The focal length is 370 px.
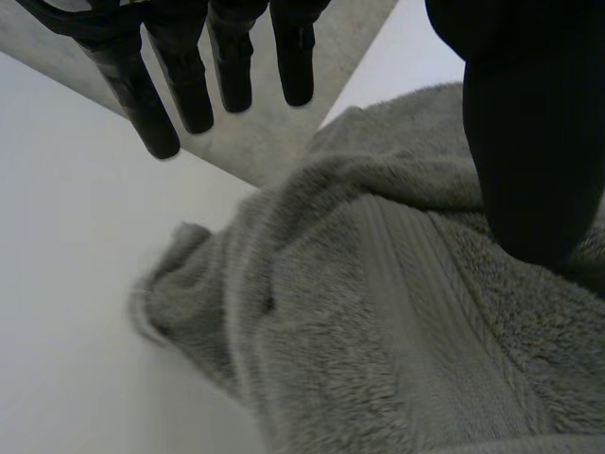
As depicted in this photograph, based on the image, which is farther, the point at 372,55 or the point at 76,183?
the point at 372,55

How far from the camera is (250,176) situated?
24.07 inches

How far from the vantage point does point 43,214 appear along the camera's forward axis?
399 millimetres

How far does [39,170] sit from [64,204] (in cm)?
4.8

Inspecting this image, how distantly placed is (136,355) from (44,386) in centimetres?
8.3

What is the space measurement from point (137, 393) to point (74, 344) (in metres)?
0.081

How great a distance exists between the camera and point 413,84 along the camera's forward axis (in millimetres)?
378

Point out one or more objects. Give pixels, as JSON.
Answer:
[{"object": "fluffy towel", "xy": [398, 323]}]

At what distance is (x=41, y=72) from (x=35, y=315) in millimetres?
333

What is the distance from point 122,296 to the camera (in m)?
0.411

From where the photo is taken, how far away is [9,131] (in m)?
0.416

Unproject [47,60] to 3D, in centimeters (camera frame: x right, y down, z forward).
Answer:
(-33.9, -22.6, 48.7)

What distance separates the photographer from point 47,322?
0.364 m

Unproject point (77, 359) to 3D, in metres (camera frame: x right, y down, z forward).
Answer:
(-0.224, 0.129, 0.365)

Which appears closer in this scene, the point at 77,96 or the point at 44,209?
the point at 44,209

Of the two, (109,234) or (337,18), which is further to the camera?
(337,18)

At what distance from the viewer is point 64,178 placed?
16.84 inches

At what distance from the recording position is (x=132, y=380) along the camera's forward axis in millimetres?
383
